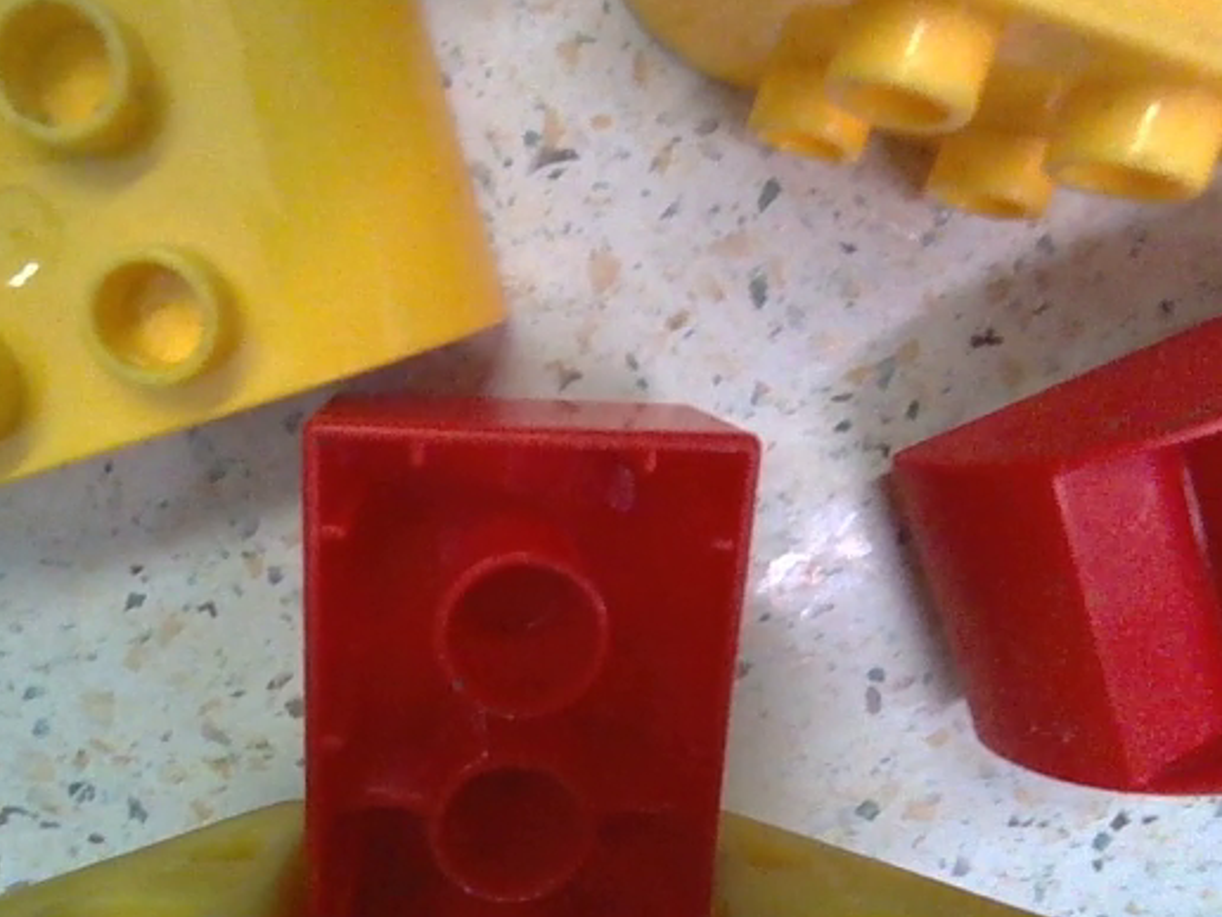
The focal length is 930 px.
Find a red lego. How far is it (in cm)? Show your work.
Position in the image: (526, 565)
Edges: (309, 741), (723, 741)
Span in the image = 723 − 309 = 414 px
True span ≈ 3.2 cm
Depth = focal length × true span / span in the image = 930 × 3.2 / 414 = 7.2 cm
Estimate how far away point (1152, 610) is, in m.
0.072
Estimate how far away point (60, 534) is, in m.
0.087
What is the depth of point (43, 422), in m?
0.065
